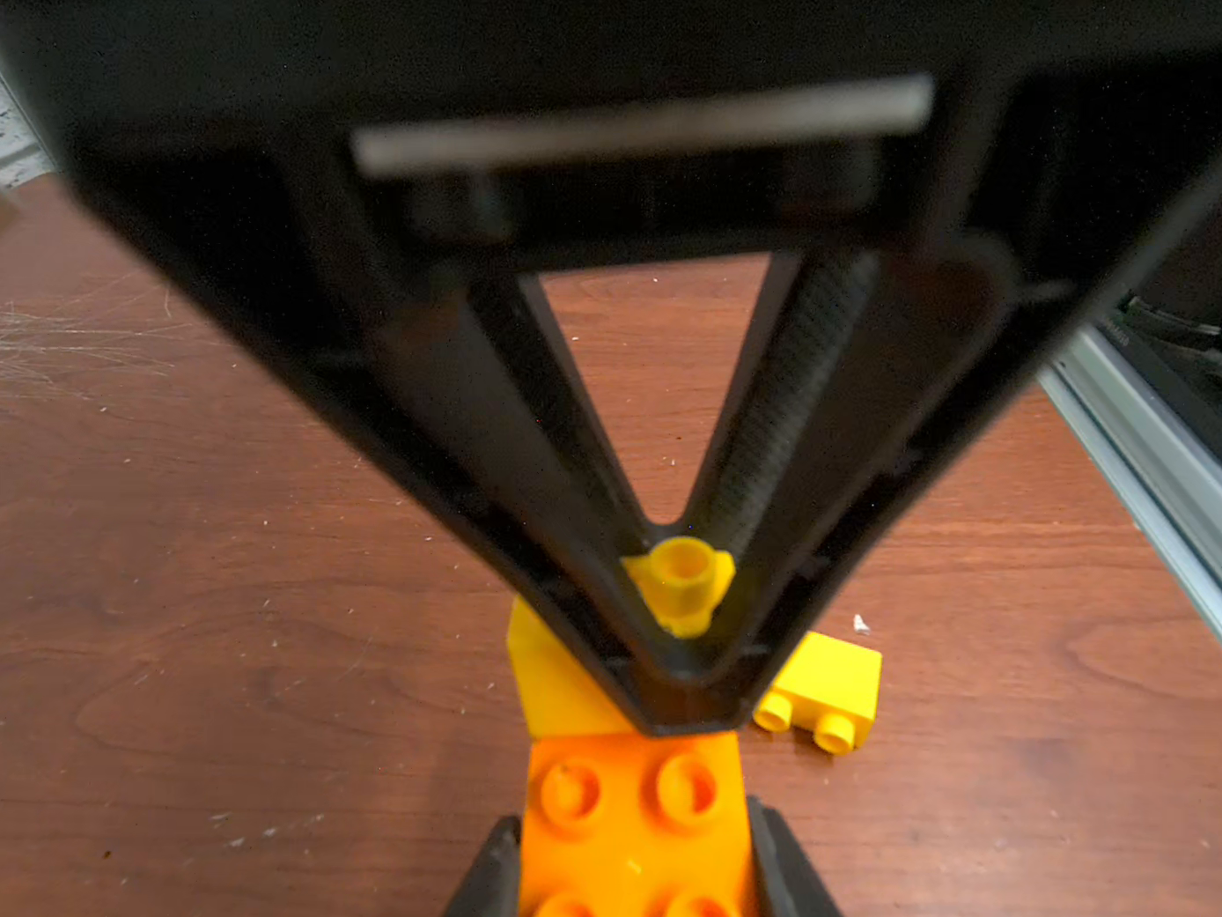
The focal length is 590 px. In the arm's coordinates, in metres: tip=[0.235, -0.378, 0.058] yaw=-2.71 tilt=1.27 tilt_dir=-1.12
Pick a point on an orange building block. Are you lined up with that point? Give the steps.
Orange building block: pixel (640, 916)
Spot straight below the gripper: (642, 844)
Offset right in the picture ≈ 0.001 m
Offset up in the picture ≈ -0.013 m
Picture right, in the arm's axes = (cos(yaw), sin(yaw)) = (cos(-2.71), sin(-2.71)) = (-0.908, -0.418)
Picture up, in the arm's axes = (-sin(yaw), cos(yaw)) = (0.418, -0.908)
Move = offset right · picture right + offset up · picture up = 0.001 · (-0.908, -0.418) + (-0.013) · (0.418, -0.908) = (-0.006, 0.011) m
Target = tip + move = (0.235, -0.378) + (-0.006, 0.011) = (0.229, -0.367) m
Distance to move = √((-0.006)² + 0.011²) = 0.013 m
Lined up (within 0.02 m)? 0.013 < 0.02, so yes
